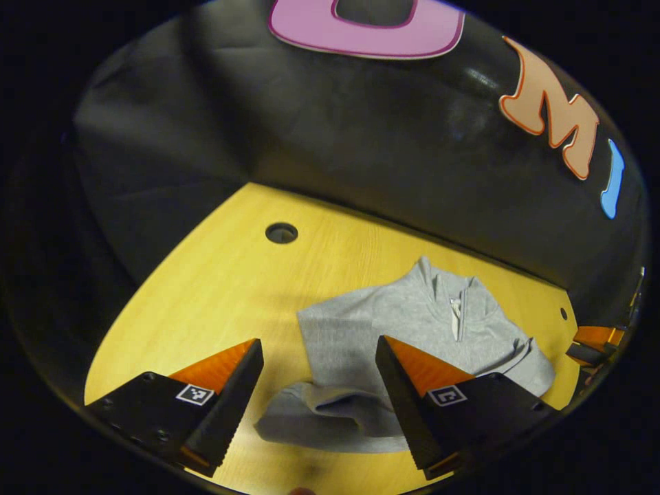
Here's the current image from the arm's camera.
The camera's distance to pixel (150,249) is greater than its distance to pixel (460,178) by 12.9 cm.
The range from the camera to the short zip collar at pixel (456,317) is 26.8 cm.
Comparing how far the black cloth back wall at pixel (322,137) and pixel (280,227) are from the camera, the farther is pixel (280,227).
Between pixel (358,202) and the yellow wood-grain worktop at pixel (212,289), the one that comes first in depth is the yellow wood-grain worktop at pixel (212,289).
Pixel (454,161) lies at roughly 25.3 cm from the camera.
